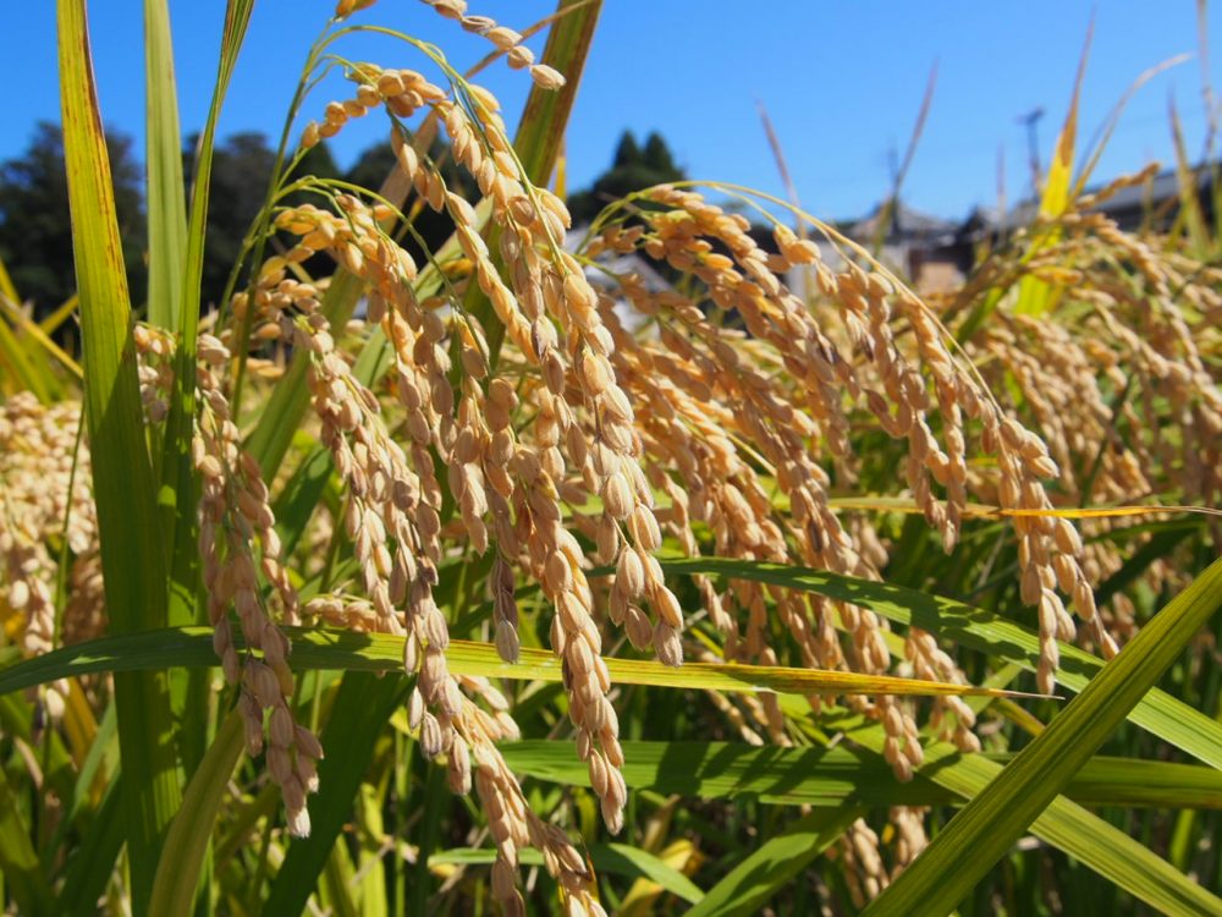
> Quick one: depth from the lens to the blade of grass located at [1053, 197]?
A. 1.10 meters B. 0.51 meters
B
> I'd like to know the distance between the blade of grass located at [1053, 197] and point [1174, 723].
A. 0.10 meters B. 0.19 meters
B
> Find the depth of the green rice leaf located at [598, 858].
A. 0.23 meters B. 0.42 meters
B
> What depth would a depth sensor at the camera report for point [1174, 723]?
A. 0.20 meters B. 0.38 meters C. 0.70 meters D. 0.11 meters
B
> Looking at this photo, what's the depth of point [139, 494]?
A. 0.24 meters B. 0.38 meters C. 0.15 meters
B
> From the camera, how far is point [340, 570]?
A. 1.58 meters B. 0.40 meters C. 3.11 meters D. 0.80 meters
B
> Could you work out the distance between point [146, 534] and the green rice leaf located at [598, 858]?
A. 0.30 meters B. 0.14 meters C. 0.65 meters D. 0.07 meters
B
